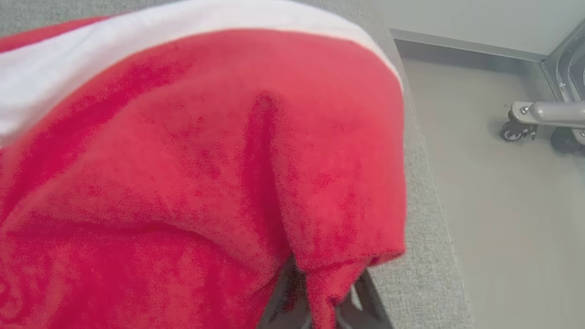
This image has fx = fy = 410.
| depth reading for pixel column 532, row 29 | 0.733 m |
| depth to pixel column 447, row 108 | 0.758 m |
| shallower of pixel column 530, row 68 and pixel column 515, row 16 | Pixel column 515, row 16 |
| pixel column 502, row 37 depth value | 0.745 m |
